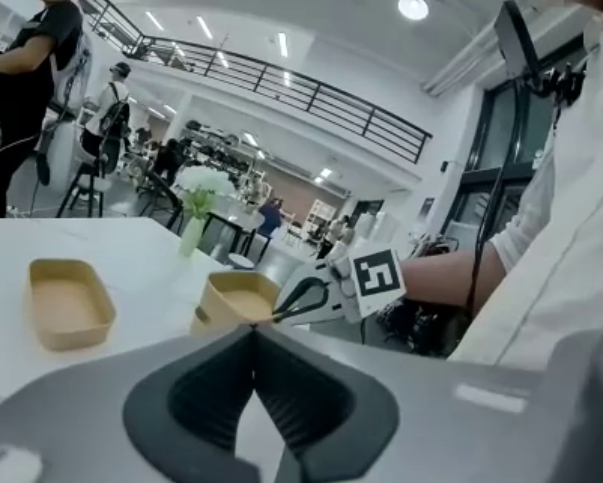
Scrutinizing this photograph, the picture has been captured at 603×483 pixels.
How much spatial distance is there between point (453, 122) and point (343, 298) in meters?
4.88

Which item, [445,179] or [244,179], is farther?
[244,179]

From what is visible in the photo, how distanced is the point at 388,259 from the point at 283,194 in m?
4.91

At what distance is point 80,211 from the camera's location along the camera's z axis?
159.8 cm

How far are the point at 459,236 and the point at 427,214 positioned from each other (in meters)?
0.63

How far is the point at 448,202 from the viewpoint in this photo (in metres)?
3.48

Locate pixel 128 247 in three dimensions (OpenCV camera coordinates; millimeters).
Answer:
(-454, 26, 497)

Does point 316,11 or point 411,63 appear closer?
point 316,11

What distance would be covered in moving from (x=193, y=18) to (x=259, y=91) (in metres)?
2.48

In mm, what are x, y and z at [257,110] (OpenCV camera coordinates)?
(-796, -2597, 3995)

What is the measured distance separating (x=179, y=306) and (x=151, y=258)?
7.74 inches

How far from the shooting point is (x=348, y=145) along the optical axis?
14.062 feet

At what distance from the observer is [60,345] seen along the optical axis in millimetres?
183

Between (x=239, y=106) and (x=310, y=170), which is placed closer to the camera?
(x=239, y=106)

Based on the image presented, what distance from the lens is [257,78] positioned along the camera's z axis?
3.98m

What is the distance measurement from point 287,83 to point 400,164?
9.317 ft

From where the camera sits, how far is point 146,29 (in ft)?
10.79

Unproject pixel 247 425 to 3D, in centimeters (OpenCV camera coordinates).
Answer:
(-6.5, 26.2, 27.4)

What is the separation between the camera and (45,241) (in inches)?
11.84

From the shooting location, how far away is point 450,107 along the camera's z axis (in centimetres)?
382.7

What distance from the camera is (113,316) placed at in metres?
0.25
